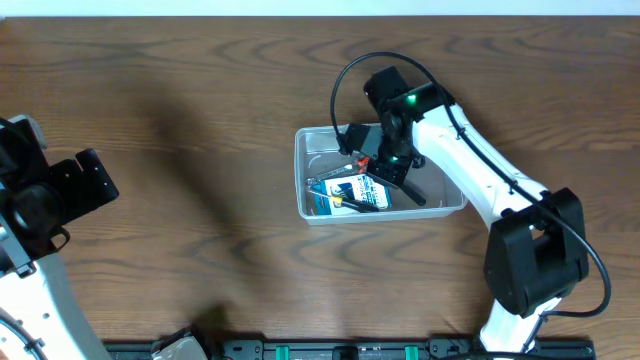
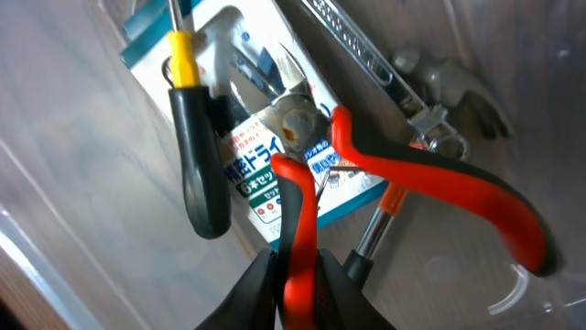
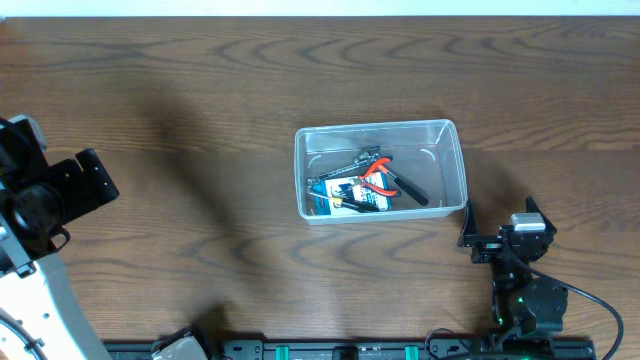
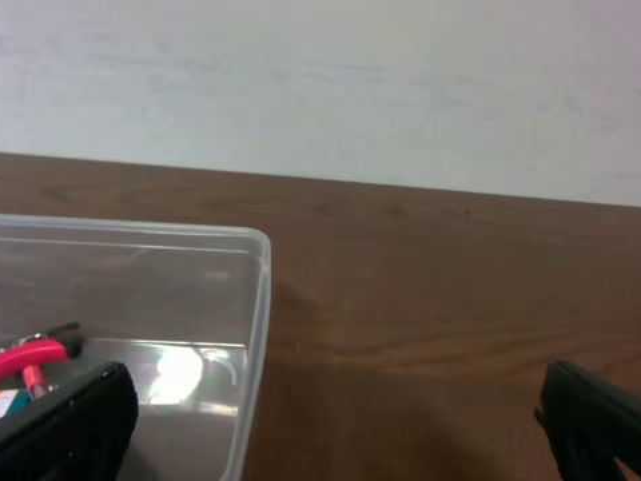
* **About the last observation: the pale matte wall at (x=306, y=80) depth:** 0.552 metres
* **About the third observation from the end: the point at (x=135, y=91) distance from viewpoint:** 0.174 metres
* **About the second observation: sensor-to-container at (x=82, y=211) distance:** 0.207 metres
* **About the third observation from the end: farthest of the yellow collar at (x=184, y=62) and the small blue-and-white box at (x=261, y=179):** the small blue-and-white box
